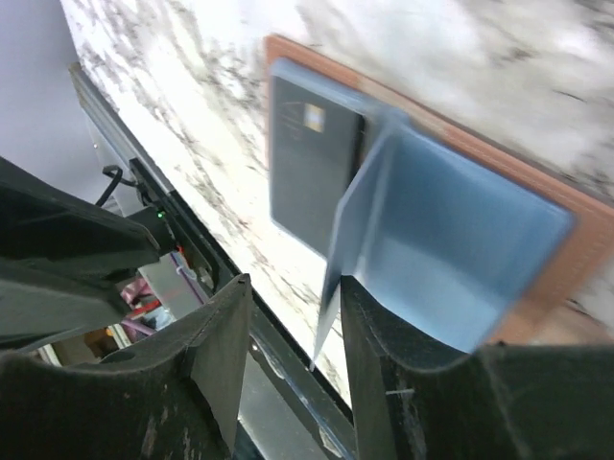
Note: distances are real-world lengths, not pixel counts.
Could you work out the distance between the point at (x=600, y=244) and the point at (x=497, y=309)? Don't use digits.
Four centimetres.
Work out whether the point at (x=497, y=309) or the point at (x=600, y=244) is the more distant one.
The point at (x=497, y=309).
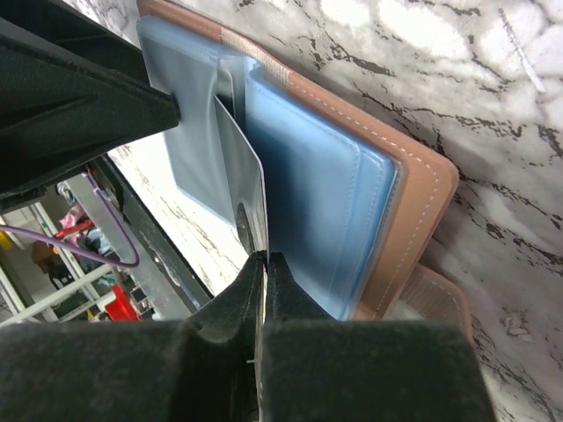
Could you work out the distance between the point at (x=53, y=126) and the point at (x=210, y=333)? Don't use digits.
Thirteen centimetres.
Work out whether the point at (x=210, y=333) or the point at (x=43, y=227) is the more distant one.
The point at (x=43, y=227).
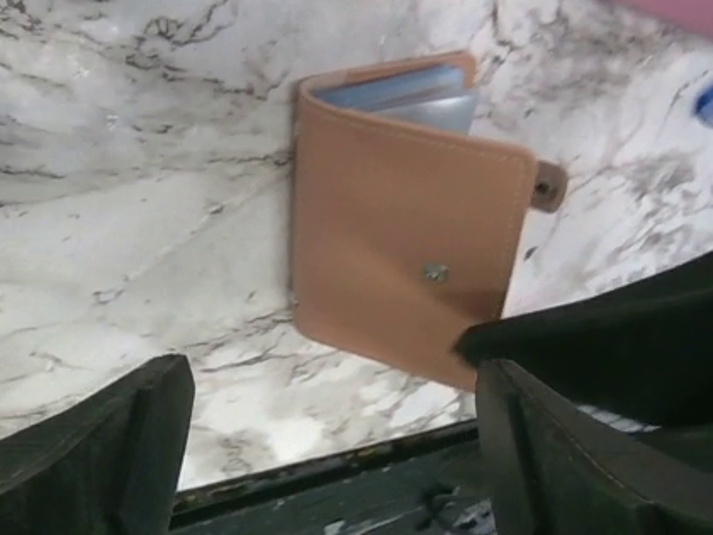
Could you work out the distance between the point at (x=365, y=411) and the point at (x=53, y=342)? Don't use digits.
Twenty centimetres.
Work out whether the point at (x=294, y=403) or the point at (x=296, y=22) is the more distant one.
The point at (x=294, y=403).
